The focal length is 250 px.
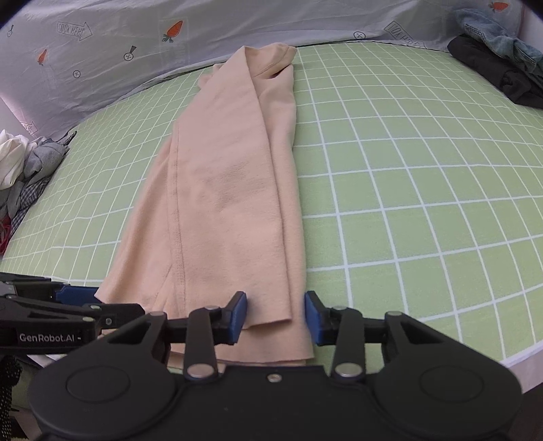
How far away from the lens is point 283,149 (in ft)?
0.726

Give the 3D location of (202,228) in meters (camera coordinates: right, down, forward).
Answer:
(-0.059, -0.005, 0.192)

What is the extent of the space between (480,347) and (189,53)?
2.472 feet

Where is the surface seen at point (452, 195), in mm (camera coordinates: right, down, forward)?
(159, -35, 187)

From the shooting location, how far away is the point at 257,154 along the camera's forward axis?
208 millimetres

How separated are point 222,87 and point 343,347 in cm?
33.1

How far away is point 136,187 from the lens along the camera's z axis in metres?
0.280

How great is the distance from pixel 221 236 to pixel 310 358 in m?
0.107

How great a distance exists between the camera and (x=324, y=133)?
26.0 cm

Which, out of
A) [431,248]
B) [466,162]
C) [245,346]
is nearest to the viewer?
[245,346]

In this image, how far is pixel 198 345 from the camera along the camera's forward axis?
2.62 inches

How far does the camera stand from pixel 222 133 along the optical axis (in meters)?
0.241

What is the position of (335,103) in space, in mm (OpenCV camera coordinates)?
(77, -172, 293)

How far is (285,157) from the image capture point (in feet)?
0.706

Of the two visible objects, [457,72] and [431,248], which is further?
[457,72]

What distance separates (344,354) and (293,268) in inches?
3.96

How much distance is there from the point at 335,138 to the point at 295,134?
47 millimetres

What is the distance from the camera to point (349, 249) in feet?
0.599

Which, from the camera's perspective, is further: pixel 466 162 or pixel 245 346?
pixel 466 162

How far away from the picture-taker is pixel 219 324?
3.71 inches

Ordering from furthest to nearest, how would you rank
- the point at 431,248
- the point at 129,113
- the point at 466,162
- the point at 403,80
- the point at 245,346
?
the point at 129,113 → the point at 403,80 → the point at 466,162 → the point at 431,248 → the point at 245,346

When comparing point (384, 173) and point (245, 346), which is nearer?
point (245, 346)

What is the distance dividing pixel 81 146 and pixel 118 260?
1.557 ft
